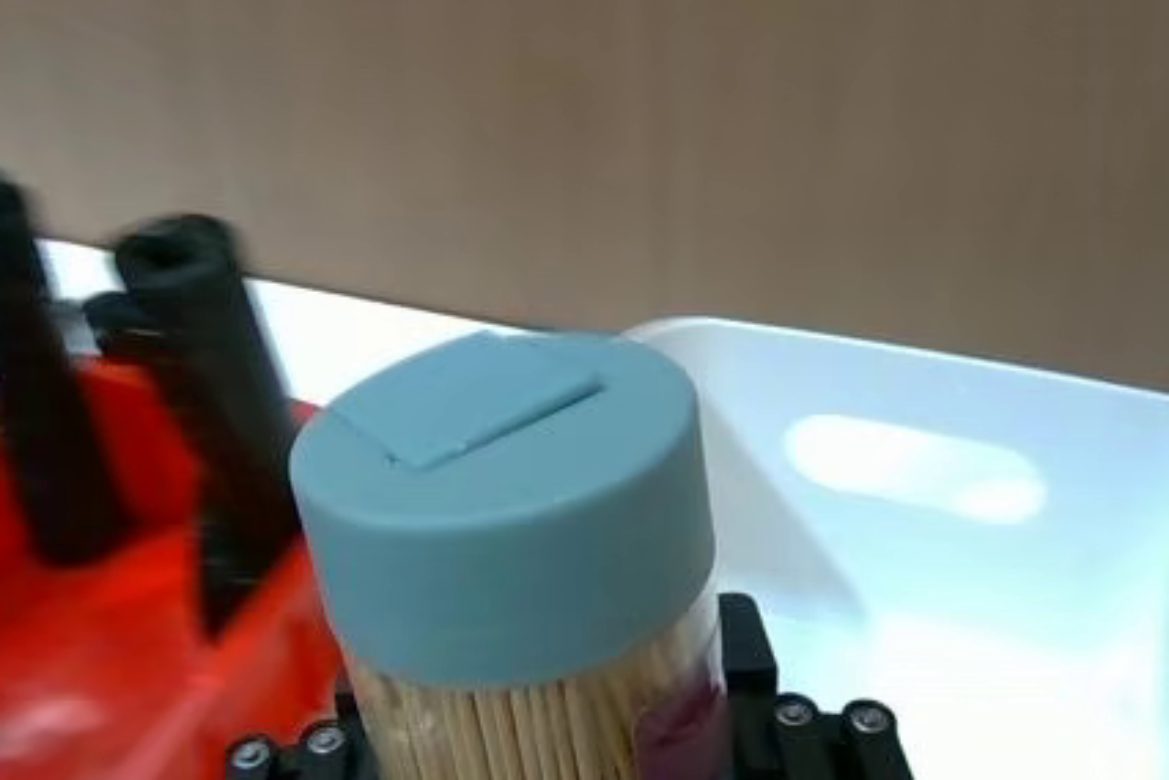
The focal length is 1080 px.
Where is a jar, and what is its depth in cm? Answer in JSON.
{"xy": [506, 495], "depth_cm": 10.5}
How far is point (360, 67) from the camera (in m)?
0.525
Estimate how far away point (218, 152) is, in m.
0.588
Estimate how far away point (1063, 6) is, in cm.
39.0
